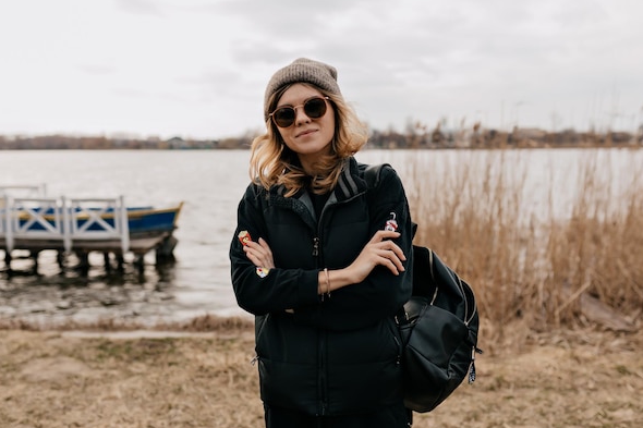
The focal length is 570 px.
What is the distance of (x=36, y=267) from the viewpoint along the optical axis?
13796 mm

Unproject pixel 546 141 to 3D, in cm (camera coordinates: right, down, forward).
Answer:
(228, -74, 577)

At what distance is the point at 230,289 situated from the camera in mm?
11171

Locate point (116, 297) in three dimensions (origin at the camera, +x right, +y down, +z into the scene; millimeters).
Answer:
(-3932, 1606, 10850)

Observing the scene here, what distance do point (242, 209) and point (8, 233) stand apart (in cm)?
1380

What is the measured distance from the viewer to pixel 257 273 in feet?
5.89

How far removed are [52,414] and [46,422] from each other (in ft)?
0.34

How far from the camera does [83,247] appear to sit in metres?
13.7

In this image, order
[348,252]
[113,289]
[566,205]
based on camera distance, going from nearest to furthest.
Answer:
[348,252] < [566,205] < [113,289]

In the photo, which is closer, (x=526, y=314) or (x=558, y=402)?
(x=558, y=402)

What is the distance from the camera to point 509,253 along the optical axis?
5400mm

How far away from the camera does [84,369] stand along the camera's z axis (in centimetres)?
414

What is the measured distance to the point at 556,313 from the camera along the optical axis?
5116mm

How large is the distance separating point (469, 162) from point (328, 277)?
4.28 meters

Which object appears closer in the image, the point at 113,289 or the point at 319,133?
the point at 319,133

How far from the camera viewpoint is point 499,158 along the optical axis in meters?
5.62

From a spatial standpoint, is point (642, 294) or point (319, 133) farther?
point (642, 294)

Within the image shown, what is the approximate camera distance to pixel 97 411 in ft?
11.2

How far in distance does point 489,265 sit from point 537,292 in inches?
20.4

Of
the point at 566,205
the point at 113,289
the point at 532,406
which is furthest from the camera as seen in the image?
the point at 113,289

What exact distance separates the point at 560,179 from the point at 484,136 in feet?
3.19

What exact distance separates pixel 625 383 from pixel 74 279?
38.7ft

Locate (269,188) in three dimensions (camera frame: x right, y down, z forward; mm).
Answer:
(-172, -83, 1885)
